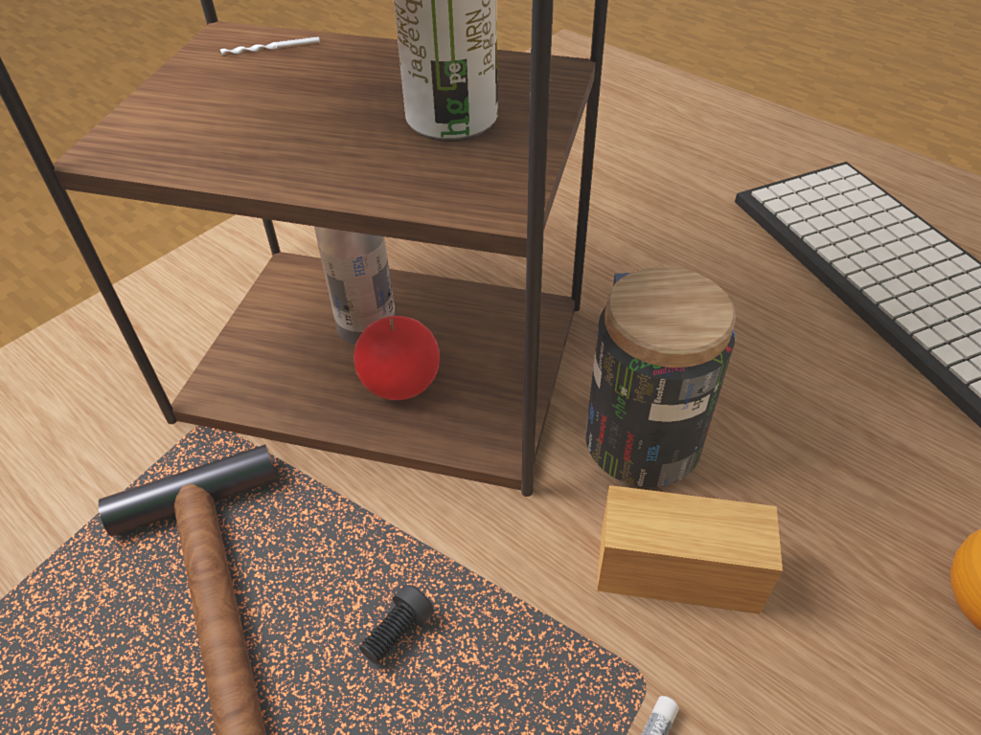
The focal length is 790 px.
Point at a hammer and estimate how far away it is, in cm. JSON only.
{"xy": [205, 570], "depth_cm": 47.7}
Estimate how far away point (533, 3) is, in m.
0.297
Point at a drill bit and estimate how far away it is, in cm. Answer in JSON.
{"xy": [273, 46], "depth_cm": 51.9}
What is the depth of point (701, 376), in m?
0.457
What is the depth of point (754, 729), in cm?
43.4
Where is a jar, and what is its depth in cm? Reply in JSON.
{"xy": [657, 374], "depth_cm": 45.6}
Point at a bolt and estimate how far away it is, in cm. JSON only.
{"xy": [398, 622], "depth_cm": 46.0}
